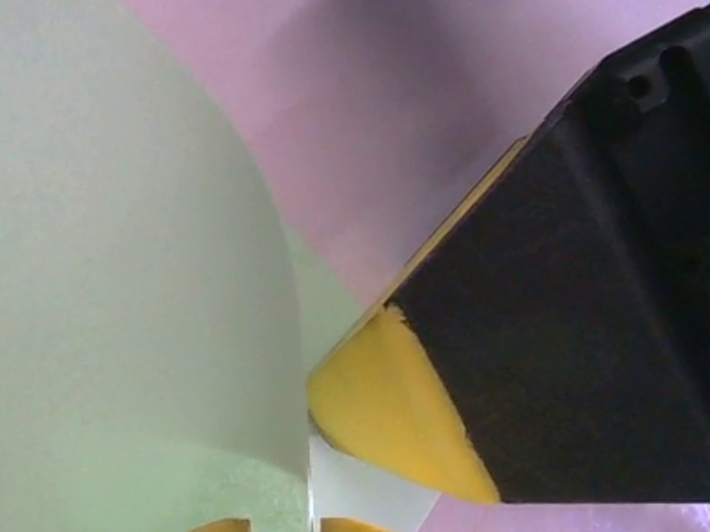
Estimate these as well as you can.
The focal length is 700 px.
How far into the scene is the spot at (185, 390), counting from the camera (inches)? about 4.9 inches
What's the distance to the spot at (317, 0) from the camera position (inches)? about 6.0 inches
What depth would a depth sensor at the camera report for the spot at (116, 397) (inches)? about 4.6 inches
Is the spot at (573, 205) more distant from the camera than 5.5 inches? (yes/no) no
